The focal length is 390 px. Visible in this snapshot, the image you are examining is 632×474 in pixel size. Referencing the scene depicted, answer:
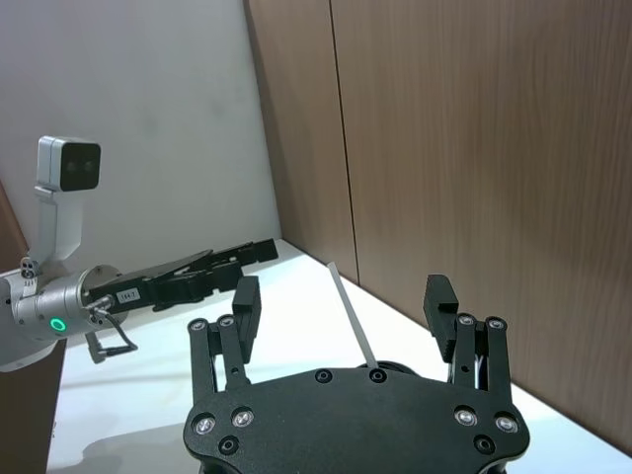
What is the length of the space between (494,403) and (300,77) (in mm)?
685

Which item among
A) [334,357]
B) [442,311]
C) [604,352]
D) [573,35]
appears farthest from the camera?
[334,357]

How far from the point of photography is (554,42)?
31.7 centimetres

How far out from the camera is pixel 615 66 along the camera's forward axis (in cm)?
28.6

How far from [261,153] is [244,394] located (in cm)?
86.9

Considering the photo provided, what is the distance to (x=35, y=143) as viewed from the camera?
2.403 ft

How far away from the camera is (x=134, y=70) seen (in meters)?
0.770

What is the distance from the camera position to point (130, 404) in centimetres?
51.8

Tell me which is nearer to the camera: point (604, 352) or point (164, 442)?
point (604, 352)

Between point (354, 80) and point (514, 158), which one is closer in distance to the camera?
point (514, 158)

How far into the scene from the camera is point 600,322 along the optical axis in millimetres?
345

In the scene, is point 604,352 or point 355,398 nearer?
point 355,398

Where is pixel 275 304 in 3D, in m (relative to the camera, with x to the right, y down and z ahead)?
(-0.079, 0.125, 0.714)

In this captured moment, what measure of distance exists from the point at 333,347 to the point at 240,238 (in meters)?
0.491

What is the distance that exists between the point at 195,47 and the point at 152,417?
0.702 m

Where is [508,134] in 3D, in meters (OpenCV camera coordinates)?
(0.186, -0.100, 0.377)

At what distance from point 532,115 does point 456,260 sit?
0.645 feet

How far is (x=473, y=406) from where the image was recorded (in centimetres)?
11.3

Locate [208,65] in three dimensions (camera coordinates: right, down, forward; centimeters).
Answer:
(-23.4, -36.8, 82.8)

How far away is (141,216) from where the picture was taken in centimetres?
86.3

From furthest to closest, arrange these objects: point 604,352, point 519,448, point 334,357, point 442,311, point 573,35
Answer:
point 334,357
point 604,352
point 573,35
point 442,311
point 519,448

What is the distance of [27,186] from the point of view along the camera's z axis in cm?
74.8

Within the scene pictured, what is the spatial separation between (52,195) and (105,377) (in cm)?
38.1
